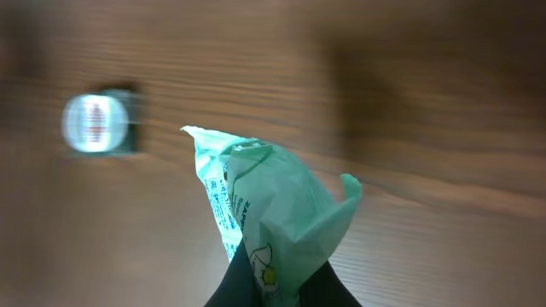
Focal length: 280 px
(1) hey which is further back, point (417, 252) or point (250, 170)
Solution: point (417, 252)
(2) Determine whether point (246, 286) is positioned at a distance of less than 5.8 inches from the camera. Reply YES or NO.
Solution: YES
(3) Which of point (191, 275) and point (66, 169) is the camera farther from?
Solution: point (66, 169)
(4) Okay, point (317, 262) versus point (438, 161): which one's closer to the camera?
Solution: point (317, 262)
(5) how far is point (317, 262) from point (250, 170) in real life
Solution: around 1.3 inches
